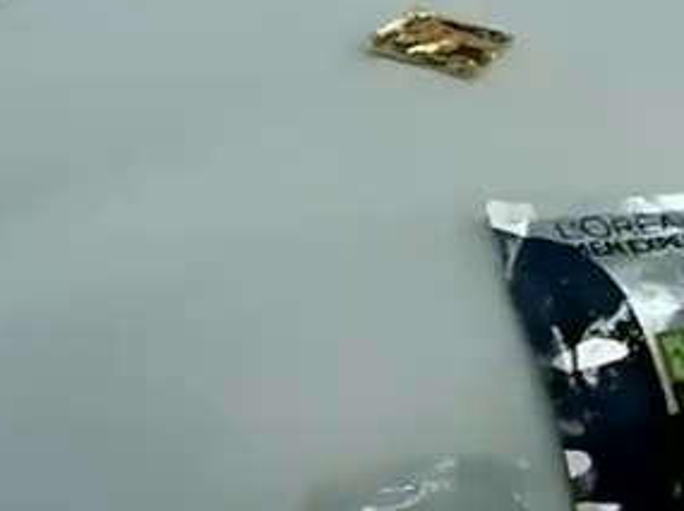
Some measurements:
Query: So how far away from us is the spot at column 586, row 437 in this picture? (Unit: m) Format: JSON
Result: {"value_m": 0.127}
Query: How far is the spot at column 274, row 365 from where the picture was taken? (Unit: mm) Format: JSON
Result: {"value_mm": 154}
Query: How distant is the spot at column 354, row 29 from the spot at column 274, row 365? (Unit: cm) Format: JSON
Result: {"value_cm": 21.2}
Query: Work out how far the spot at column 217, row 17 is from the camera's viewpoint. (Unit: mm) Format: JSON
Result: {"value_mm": 315}
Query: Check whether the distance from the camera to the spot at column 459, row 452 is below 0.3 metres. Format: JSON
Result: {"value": true}
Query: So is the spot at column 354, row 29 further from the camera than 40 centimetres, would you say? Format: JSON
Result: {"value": false}
